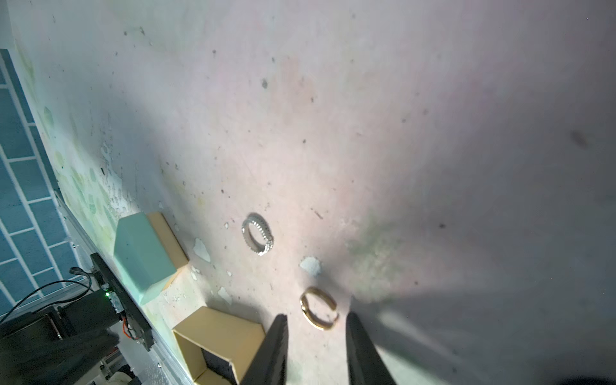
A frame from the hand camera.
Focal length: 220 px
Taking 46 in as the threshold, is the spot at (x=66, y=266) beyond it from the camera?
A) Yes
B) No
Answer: B
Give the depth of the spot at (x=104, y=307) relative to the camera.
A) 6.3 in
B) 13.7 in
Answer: B
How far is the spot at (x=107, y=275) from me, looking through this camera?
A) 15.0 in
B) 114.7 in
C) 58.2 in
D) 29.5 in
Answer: A
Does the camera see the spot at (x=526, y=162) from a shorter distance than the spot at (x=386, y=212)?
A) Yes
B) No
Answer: A
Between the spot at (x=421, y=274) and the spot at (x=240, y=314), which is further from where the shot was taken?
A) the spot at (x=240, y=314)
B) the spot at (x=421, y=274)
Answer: A
